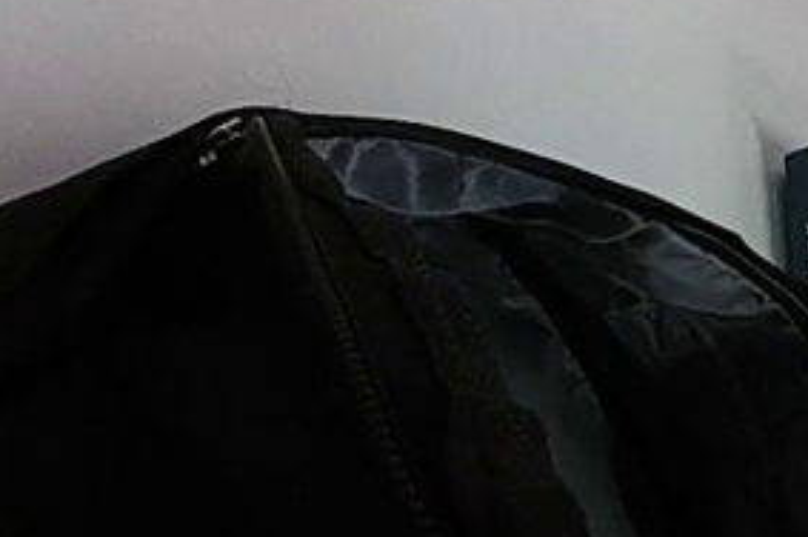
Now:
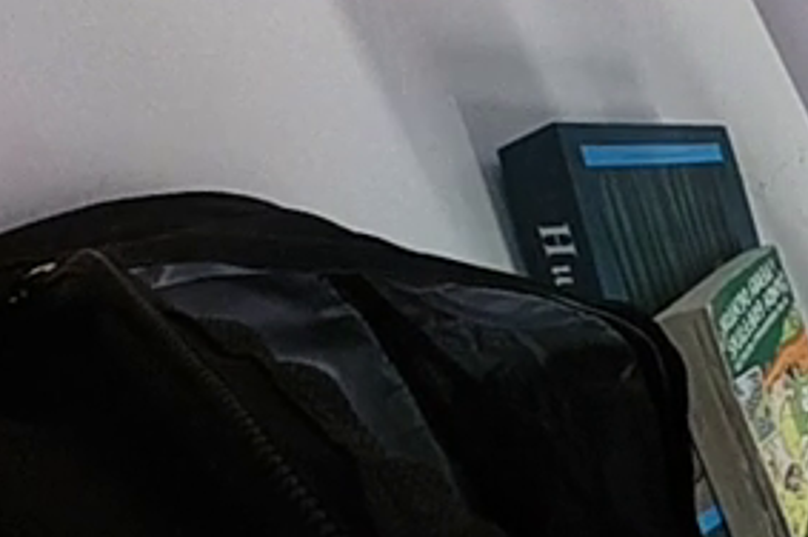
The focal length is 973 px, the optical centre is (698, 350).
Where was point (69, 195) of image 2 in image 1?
hidden
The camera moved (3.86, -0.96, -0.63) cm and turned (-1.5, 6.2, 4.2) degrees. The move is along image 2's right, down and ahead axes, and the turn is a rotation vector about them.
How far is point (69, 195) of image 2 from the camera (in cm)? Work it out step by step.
Same point in image 1: hidden, so can't triangulate
Depth ≈ 30.2 cm
